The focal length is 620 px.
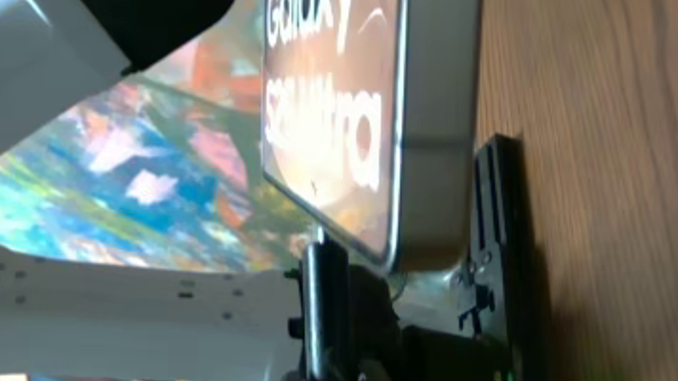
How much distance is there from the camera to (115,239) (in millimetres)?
1539

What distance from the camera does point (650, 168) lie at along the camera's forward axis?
37.1 cm

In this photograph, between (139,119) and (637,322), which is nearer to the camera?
(637,322)

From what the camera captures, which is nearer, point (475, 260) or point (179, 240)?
point (475, 260)

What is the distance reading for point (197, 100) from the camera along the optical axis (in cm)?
109.0

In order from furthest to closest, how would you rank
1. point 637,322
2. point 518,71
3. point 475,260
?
point 518,71 → point 475,260 → point 637,322

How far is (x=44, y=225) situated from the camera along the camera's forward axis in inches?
59.48

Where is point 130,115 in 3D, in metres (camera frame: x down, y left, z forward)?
(-0.141, 0.390, 1.138)

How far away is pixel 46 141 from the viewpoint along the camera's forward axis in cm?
122.5

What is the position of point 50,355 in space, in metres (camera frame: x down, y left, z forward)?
(0.087, 0.152, 0.320)

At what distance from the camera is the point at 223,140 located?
1179 millimetres

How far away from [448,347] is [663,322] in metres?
0.12

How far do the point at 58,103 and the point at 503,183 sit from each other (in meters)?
0.34

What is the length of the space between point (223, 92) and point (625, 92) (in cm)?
77.0

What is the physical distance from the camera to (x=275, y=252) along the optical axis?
153.3 centimetres

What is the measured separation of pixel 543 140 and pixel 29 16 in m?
0.38

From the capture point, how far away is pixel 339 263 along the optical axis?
94 mm

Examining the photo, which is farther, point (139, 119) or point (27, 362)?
point (139, 119)

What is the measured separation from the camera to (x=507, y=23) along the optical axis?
1.953 feet

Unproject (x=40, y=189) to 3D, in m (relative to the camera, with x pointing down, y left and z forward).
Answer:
(-0.002, 0.676, 1.370)

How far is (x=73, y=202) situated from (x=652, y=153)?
131.0 cm

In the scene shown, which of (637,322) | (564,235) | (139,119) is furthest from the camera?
(139,119)

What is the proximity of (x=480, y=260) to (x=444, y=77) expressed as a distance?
16.53 inches
